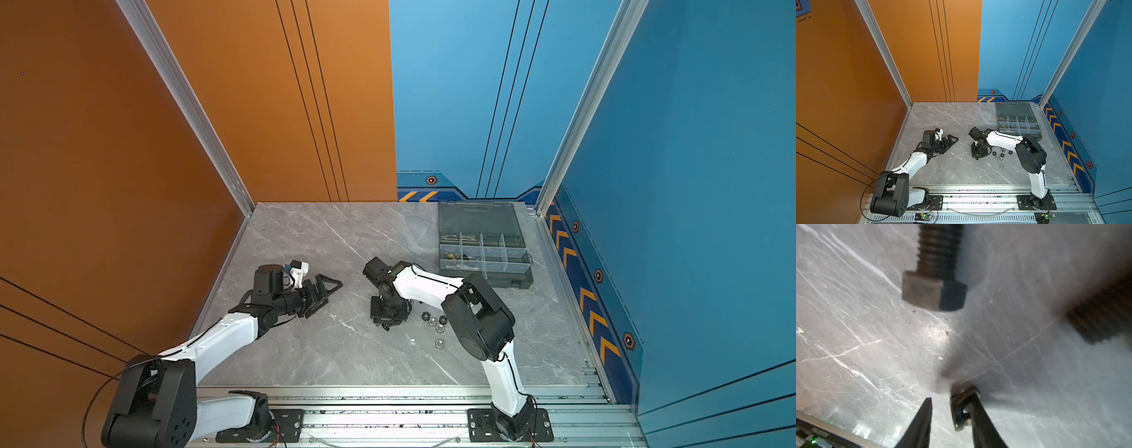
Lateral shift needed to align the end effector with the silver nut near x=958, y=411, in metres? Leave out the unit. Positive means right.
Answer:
+0.004
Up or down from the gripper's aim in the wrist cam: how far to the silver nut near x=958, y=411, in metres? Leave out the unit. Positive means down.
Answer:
+0.001
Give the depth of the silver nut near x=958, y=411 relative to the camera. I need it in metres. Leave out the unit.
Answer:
0.092
